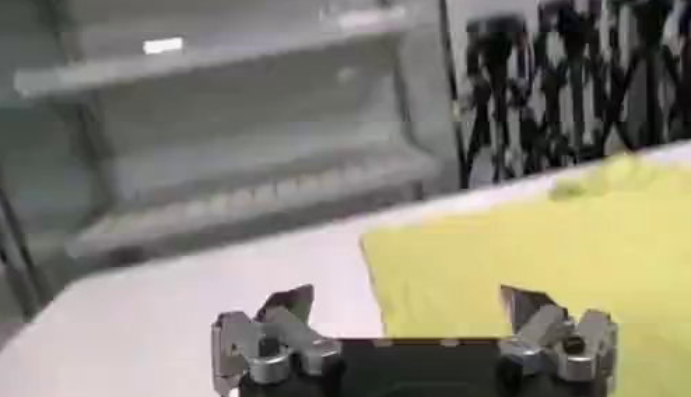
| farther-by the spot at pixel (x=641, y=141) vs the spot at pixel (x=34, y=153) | 37.8 cm |
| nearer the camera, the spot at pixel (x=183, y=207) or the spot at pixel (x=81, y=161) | The spot at pixel (x=183, y=207) |
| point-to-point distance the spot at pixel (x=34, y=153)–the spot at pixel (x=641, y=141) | 172.4 cm |
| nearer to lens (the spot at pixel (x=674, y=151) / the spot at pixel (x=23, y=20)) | The spot at pixel (x=674, y=151) |
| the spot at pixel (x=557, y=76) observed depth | 130.9 cm |
